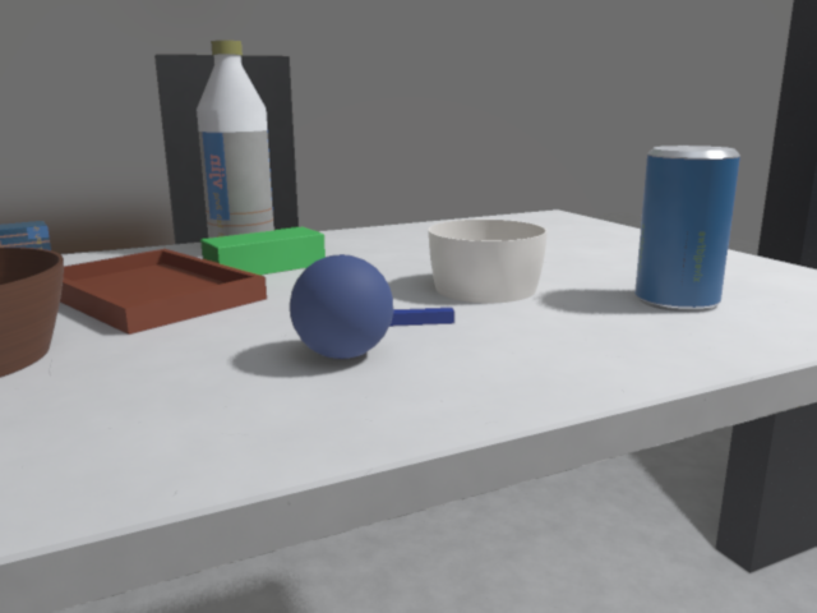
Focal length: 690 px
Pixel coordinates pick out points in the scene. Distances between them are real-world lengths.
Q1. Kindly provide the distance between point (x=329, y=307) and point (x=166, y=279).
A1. around 27.1 cm

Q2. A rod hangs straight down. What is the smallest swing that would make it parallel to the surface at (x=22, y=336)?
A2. around 18 deg

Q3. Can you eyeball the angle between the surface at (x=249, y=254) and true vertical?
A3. around 0 deg

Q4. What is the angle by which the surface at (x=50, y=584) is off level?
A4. around 90 deg

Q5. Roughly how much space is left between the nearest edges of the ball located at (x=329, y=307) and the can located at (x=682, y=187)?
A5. around 22.0 cm

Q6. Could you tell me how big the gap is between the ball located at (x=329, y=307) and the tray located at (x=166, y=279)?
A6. around 11.2 cm

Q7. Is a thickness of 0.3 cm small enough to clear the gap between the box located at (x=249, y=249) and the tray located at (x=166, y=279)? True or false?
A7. true

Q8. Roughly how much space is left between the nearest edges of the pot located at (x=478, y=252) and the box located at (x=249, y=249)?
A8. around 12.8 cm

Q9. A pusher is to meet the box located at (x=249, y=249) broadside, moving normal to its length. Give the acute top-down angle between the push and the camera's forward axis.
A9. around 35 deg

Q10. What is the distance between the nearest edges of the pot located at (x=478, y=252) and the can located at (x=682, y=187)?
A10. around 7.4 cm

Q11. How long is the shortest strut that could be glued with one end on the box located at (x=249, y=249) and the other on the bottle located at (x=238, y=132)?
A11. around 3.2 cm

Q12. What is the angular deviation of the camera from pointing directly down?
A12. around 73 deg

